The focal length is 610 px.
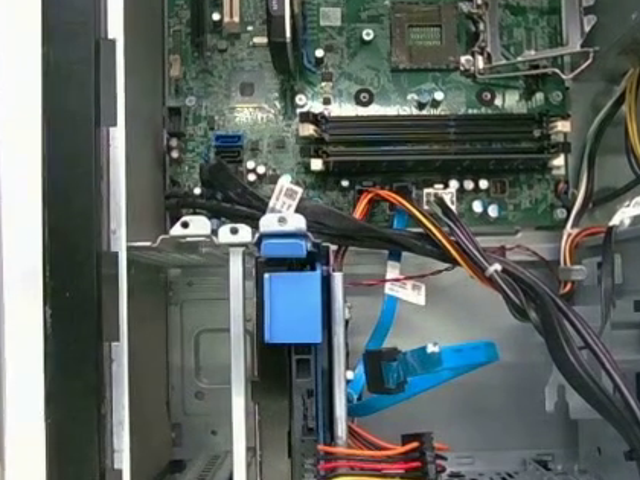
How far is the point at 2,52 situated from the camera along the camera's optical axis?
15.66 inches

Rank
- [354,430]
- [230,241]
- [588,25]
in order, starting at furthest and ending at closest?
[588,25] > [354,430] > [230,241]

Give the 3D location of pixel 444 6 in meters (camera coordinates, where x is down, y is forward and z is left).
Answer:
(-0.142, 0.379, -0.076)

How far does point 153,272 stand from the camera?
13.47 inches

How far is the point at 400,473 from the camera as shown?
223 mm

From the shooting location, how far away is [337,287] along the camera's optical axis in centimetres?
23.5

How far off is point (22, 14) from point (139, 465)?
299 millimetres

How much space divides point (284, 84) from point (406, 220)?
117 mm

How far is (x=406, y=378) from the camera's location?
0.845ft

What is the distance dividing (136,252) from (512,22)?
0.269 meters

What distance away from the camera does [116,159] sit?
217 millimetres

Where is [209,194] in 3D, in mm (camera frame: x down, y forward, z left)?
(-25, 339, 61)

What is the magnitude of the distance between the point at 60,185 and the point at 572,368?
0.218 m

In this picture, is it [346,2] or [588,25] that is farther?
[346,2]

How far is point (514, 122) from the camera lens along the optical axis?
368mm

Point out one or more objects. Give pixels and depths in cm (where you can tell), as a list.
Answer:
- cables [371,459]
- disk [293,366]: 22.5 cm

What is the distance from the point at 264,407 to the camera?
0.734ft

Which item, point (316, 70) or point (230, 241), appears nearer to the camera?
point (230, 241)
